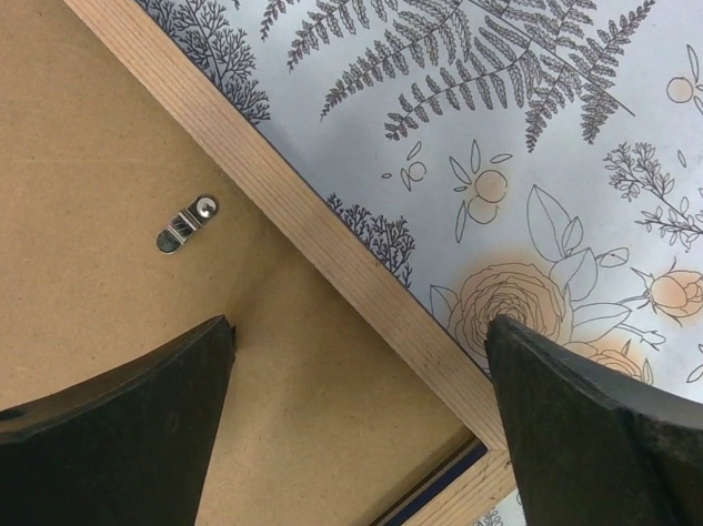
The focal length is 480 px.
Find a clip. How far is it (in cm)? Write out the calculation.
Location: (186, 226)
Endpoints: (159, 248), (213, 198)
Size in pixels = sqrt((213 - 159)^2 + (248 - 198)^2) = 74 px
True size: about 2.3 cm
Distance from the camera = focal length * true size / size in pixels = 480 * 2.3 / 74 = 14.9 cm
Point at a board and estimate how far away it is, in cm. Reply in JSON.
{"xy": [19, 160], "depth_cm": 14.7}
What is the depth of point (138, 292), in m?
0.151
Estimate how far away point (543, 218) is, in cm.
15.5
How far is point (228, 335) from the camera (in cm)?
14.1
